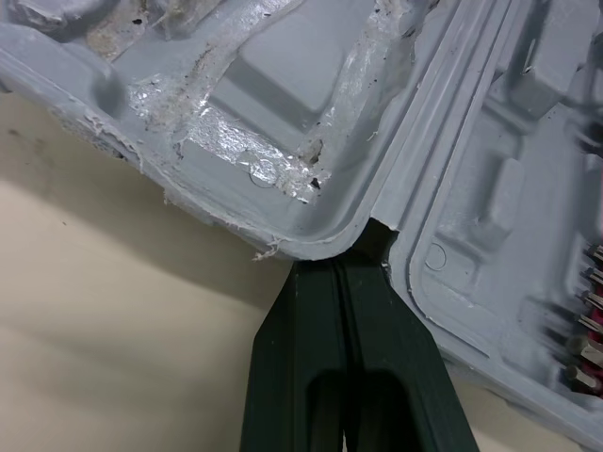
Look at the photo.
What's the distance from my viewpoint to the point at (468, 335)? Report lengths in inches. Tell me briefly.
The point at (468, 335) lies at roughly 3.4 in from the camera.

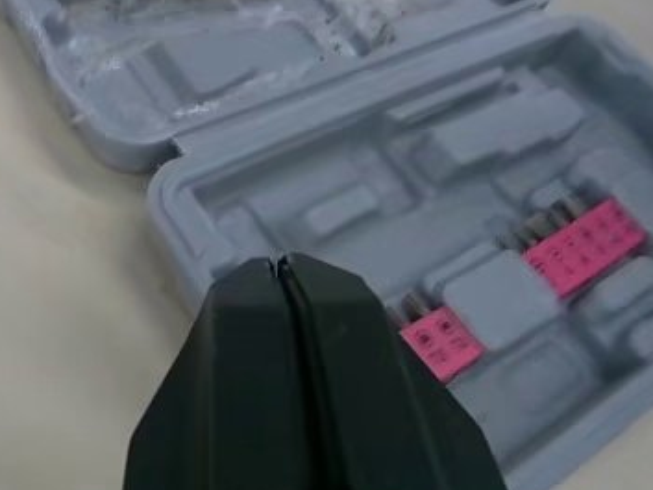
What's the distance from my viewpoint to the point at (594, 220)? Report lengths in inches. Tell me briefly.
The point at (594, 220) lies at roughly 9.7 in from the camera.

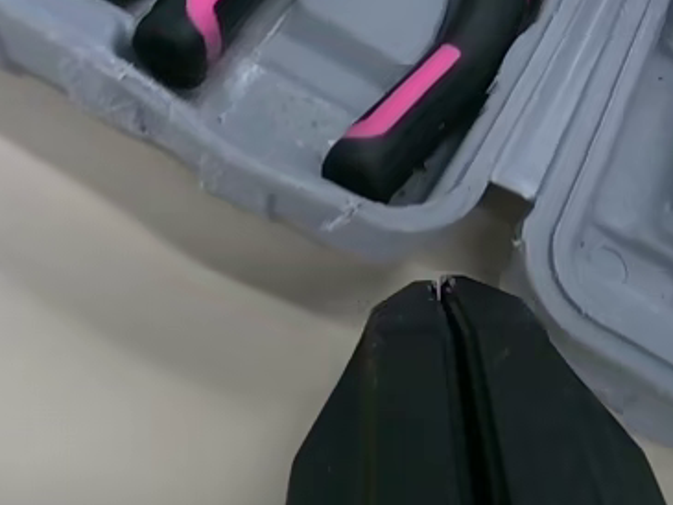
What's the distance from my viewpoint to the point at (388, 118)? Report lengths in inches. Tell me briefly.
The point at (388, 118) lies at roughly 4.7 in from the camera.

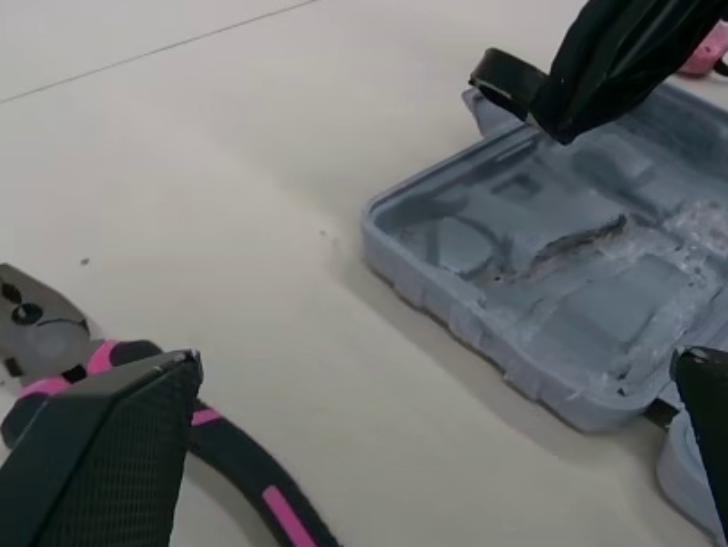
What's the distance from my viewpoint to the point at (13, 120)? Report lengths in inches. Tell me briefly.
The point at (13, 120) lies at roughly 12.7 in from the camera.

